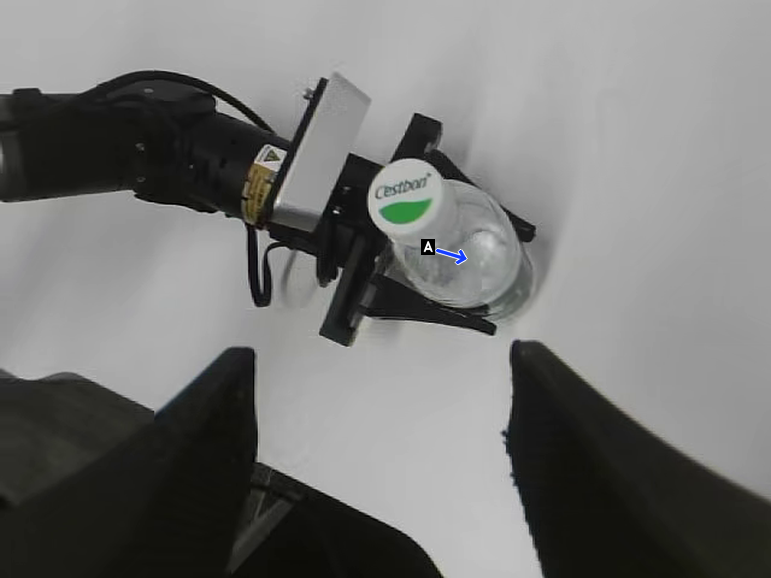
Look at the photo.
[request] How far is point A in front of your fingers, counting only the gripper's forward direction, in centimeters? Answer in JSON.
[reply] {"value_cm": 14.0}
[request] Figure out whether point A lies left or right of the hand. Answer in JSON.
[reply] {"value": "right"}
